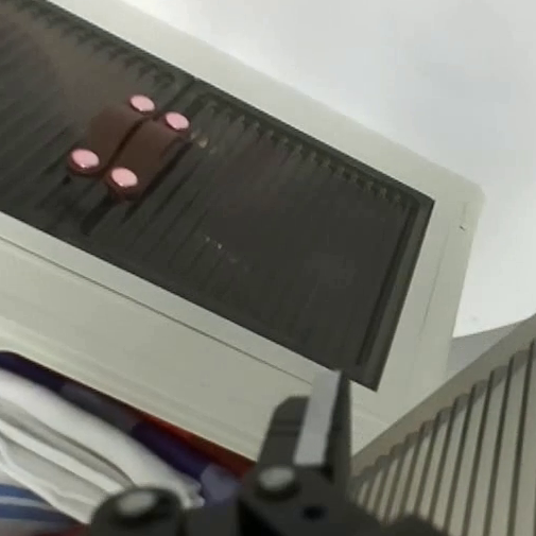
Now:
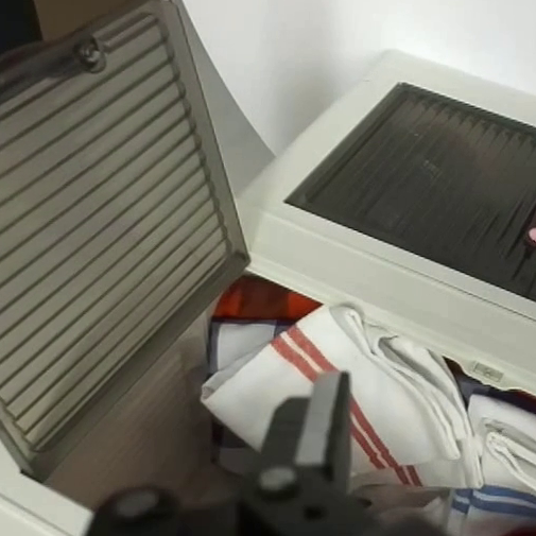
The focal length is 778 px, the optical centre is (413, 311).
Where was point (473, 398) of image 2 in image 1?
out of view
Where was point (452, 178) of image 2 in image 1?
out of view
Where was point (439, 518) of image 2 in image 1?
out of view
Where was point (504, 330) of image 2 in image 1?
[4, 272]
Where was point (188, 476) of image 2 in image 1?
out of view
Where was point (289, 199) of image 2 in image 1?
out of view
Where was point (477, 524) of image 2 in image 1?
out of view
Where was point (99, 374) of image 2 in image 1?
out of view
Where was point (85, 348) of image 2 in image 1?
out of view
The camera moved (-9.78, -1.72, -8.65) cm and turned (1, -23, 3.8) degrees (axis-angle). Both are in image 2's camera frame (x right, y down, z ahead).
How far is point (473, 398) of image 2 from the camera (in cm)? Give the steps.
Match in image 1: out of view, so can't triangulate
Depth by eye ≈ 54.0 cm
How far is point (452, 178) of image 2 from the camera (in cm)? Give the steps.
Match in image 1: out of view, so can't triangulate
Depth by eye ≈ 63.4 cm
